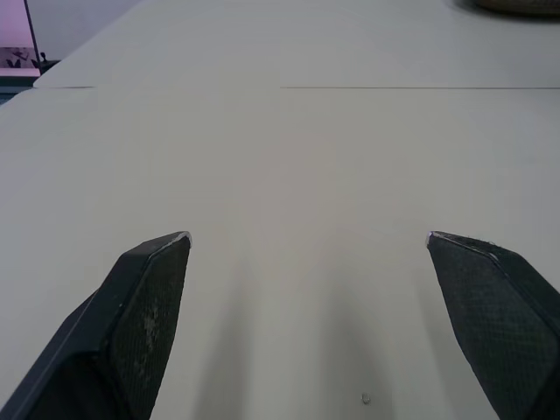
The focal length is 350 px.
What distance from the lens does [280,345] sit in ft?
0.44

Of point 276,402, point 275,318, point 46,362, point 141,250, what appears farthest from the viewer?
point 275,318

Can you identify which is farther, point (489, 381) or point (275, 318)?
point (275, 318)

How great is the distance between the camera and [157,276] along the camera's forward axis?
74 millimetres

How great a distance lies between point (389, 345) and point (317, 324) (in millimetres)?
29

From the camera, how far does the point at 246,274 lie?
0.16 metres

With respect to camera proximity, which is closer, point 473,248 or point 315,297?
point 473,248

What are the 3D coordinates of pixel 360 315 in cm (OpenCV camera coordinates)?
(3.3, 4.4, 14.0)

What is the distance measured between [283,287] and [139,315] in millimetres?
93

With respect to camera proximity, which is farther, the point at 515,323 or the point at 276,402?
the point at 276,402

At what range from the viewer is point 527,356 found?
6.1cm

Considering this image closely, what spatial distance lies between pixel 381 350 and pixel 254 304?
5.4 centimetres

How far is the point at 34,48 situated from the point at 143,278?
890mm

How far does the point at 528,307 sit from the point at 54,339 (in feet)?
0.27

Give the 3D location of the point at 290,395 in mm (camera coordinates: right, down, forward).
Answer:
(4, 65, 119)

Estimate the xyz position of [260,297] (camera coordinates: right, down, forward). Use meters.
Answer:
(-0.009, 0.039, 0.149)

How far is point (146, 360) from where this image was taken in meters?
0.07

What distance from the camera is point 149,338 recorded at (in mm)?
69

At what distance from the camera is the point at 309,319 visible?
140 mm

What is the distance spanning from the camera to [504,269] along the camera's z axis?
6.9cm

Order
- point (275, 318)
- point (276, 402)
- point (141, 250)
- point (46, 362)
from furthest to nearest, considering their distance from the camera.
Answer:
point (275, 318)
point (276, 402)
point (141, 250)
point (46, 362)

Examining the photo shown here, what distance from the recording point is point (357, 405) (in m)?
0.12
